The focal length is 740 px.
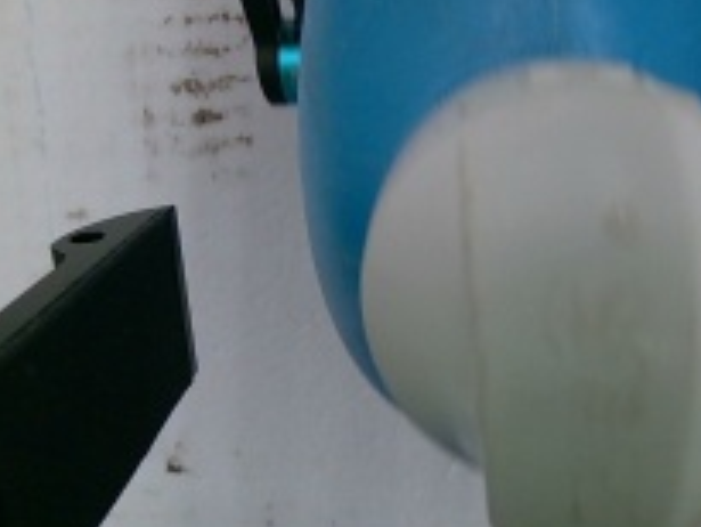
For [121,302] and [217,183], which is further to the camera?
[217,183]

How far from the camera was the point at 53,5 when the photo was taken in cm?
27.6

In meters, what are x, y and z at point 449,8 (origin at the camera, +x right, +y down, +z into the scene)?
(0.010, -0.024, 0.069)

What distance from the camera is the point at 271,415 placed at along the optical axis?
0.296 meters

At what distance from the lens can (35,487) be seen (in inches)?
2.93

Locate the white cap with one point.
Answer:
[579, 323]

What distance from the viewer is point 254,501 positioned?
30.5 cm

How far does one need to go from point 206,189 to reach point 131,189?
0.090 feet

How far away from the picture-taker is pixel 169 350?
0.102 meters

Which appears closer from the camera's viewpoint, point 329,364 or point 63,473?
point 63,473

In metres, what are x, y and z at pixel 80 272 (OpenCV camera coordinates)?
(-0.028, 0.001, 0.084)

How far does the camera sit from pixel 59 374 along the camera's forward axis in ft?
0.257

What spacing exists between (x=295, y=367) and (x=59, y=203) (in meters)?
0.105

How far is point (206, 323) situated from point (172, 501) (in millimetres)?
74

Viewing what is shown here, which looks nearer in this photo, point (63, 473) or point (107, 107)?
point (63, 473)

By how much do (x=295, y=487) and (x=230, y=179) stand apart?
122 millimetres

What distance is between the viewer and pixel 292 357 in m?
0.290

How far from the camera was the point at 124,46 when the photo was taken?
275mm
